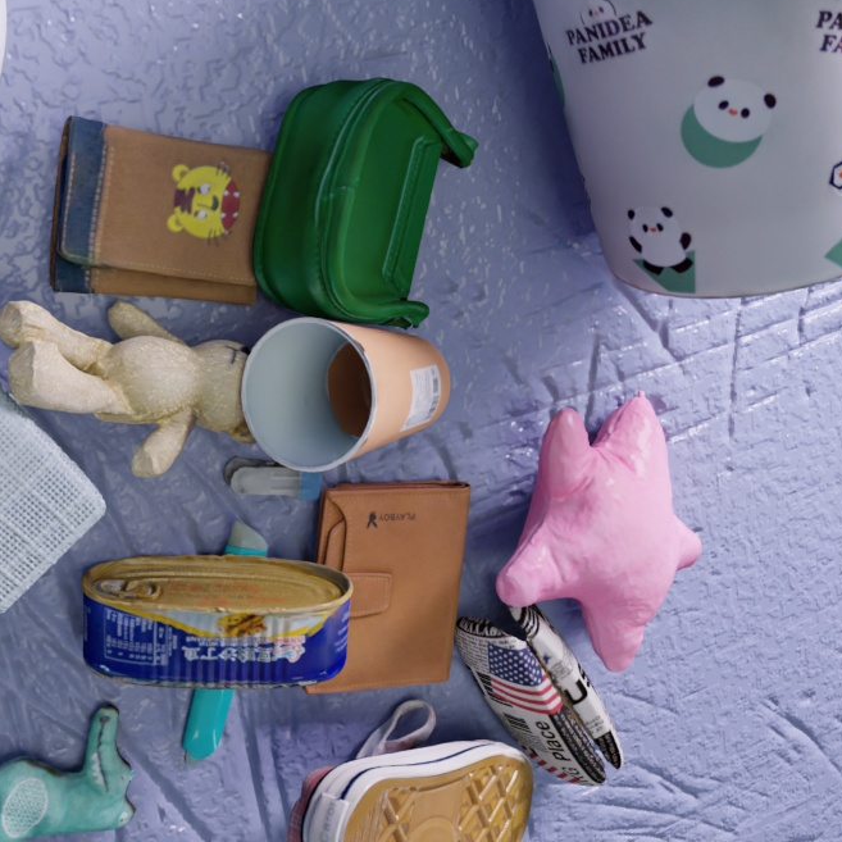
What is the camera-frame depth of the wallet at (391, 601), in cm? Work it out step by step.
Edge pixels: (384, 483), (384, 689)
Physical size parallel to the image plane ≈ 12.8 cm
Size in pixels = 689 - 483 = 206 px
Focal length ≈ 1180 px
Depth = focal length * physical size / size in pixels = 1180 * 12.8 / 206 = 73.3 cm
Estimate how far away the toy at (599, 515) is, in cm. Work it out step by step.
Edge pixels: (643, 392), (508, 605)
Physical size parallel to the image plane ≈ 16.6 cm
Size in pixels = sqrt((643 - 508)^2 + (605 - 392)^2) = 252 px
Depth = focal length * physical size / size in pixels = 1180 * 16.6 / 252 = 77.7 cm
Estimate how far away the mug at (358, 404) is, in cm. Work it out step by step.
Edge pixels: (240, 395), (449, 395)
Physical size parallel to the image plane ≈ 11.4 cm
Size in pixels = 449 - 240 = 209 px
Depth = focal length * physical size / size in pixels = 1180 * 11.4 / 209 = 64.4 cm
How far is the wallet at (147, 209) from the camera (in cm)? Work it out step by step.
Edge pixels: (54, 198), (257, 218)
Physical size parallel to the image plane ≈ 10.8 cm
Size in pixels = sqrt((257 - 54)^2 + (218 - 198)^2) = 204 px
Depth = focal length * physical size / size in pixels = 1180 * 10.8 / 204 = 62.5 cm
